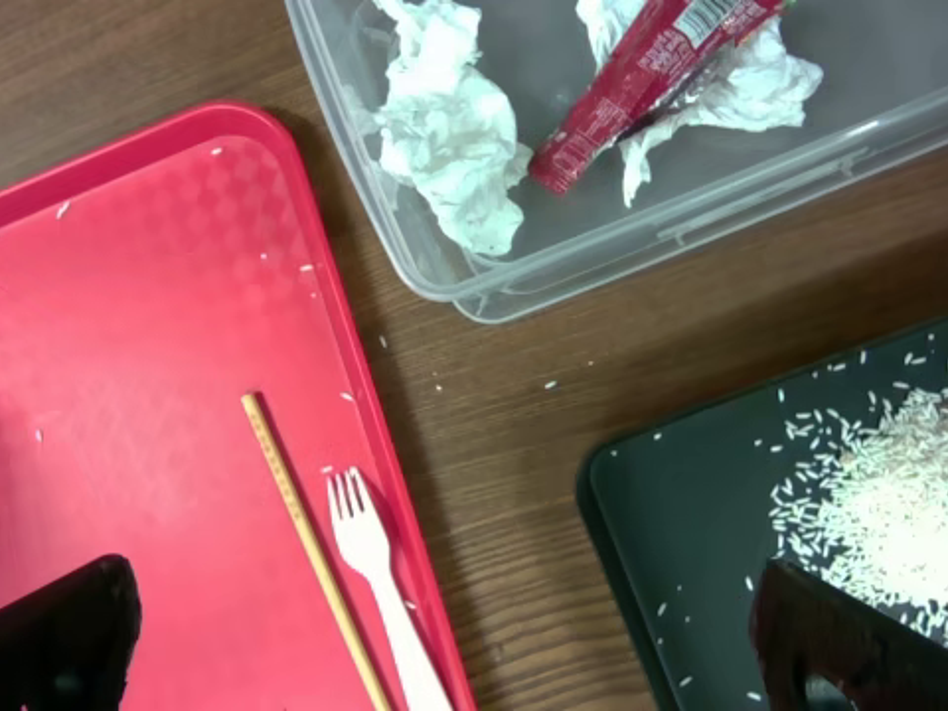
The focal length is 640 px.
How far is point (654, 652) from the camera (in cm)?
31.3
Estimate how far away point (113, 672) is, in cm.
8.8
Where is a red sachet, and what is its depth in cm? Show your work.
Position in the image: (658, 70)
Edge pixels: (617, 44), (670, 104)
Size in the image = sqrt((670 - 617)^2 + (104 - 44)^2) = 80 px
Real size: about 3.8 cm
Distance = focal length * real size / size in the image = 640 * 3.8 / 80 = 30.4 cm
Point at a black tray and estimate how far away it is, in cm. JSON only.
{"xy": [688, 534], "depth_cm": 31.3}
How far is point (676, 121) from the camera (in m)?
0.299
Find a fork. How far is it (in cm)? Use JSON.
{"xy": [382, 595], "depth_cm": 32.8}
